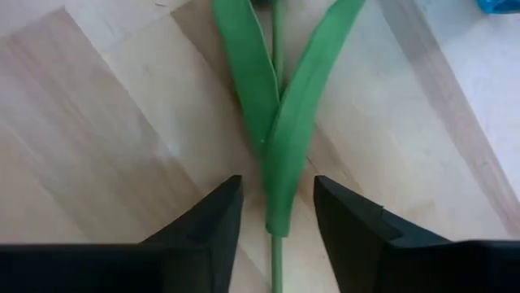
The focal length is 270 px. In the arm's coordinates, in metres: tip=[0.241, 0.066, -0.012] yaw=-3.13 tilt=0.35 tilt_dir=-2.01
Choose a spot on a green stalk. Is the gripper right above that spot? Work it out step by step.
Green stalk: at (276, 252)
Where the gripper would land: (284, 189)
Error right in the image: about -0.002 m
Error up in the image: about -0.028 m
Image right, in the arm's axes = (cos(yaw), sin(yaw)) = (cos(-3.13), sin(-3.13)) = (-1.000, -0.012)
Image up, in the arm's axes = (-sin(yaw), cos(yaw)) = (0.012, -1.000)
Move = error right * image right + error up * image up = -0.002 * (-1.000, -0.012) + (-0.028) * (0.012, -1.000) = (0.002, 0.028) m
New position = tip + move = (0.241, 0.066) + (0.002, 0.028) = (0.243, 0.094) m
Distance to move = sqrt(0.002^2 + 0.028^2) = 0.028 m
Lined up (within 0.02 m)? 0.028 >= 0.02, so no
